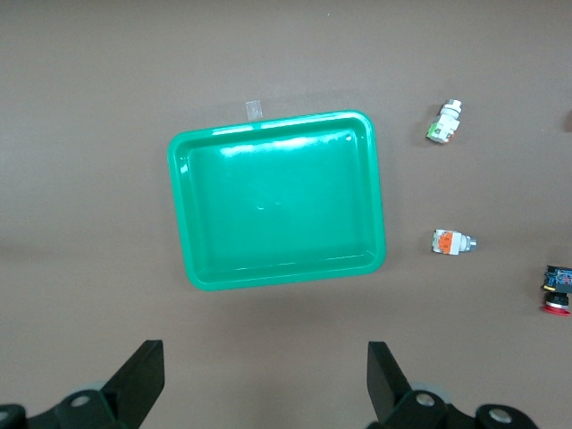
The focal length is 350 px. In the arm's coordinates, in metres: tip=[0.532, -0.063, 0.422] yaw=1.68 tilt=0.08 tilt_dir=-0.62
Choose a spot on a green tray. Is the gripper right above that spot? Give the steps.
Green tray: pixel (279, 197)
Going straight down, the gripper lands at: (295, 218)
Error right in the image ~ -0.027 m
Error up in the image ~ 0.037 m
Image right, in the arm's axes = (cos(yaw), sin(yaw)) = (cos(1.68), sin(1.68)) = (-0.109, 0.994)
Image up, in the arm's axes = (-sin(yaw), cos(yaw)) = (-0.994, -0.109)
Move = error right * image right + error up * image up = -0.027 * (-0.109, 0.994) + 0.037 * (-0.994, -0.109) = (-0.034, -0.031) m
Goal = tip + move = (0.532, -0.063) + (-0.034, -0.031) = (0.498, -0.094) m
Length of the move = sqrt((-0.034)**2 + (-0.031)**2) = 0.046 m
Lined up (within 0.02 m)? 0.046 >= 0.02, so no
